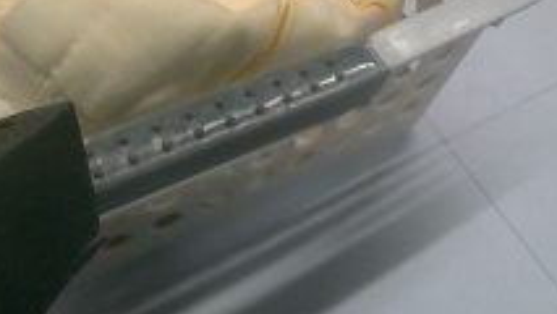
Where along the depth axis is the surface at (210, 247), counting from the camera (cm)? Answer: 18.5 cm
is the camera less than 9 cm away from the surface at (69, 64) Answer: no
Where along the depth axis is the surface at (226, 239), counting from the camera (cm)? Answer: 18.7 cm
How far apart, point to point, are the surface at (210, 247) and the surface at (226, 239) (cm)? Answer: 0.6 cm
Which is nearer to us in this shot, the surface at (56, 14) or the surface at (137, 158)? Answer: the surface at (137, 158)
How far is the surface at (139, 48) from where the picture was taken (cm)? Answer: 12.8 cm
